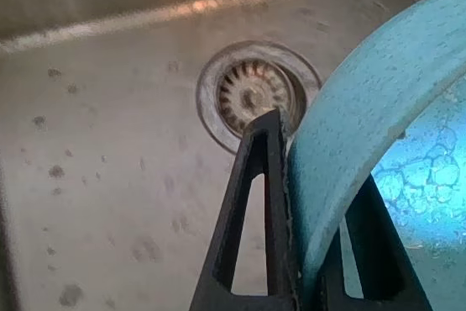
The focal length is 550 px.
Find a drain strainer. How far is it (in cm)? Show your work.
Location: (256, 80)
Edges: (198, 110), (313, 70)
Size in pixels = √((313 − 198)² + (110 − 70)²) = 122 px
Real size ≈ 11.5 cm
Depth = focal length × real size / size in pixels = 550 × 11.5 / 122 = 51.8 cm
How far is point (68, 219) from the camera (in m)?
0.44
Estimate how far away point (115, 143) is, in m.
0.46
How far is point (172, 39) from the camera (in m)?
0.50
